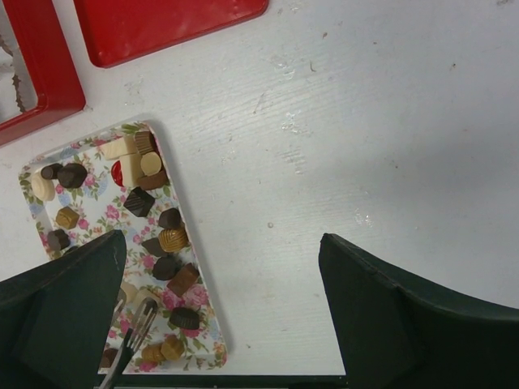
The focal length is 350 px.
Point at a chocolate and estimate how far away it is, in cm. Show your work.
Position in the image: (72, 174)
Edges: (62, 186), (82, 166)
Size in the image = √((82 − 62)² + (186 − 166)²) = 28 px
Physical size ≈ 3.3 cm
Depth = focal length × physical size ÷ size in the image = 350 × 3.3 ÷ 28 = 41.2 cm
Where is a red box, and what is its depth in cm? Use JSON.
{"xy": [34, 19], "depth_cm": 35.8}
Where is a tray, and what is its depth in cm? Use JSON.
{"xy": [96, 200], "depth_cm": 42.6}
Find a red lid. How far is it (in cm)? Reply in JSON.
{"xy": [129, 28], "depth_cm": 36.3}
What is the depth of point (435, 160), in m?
0.298
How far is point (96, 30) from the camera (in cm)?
37.6
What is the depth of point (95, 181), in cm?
42.1
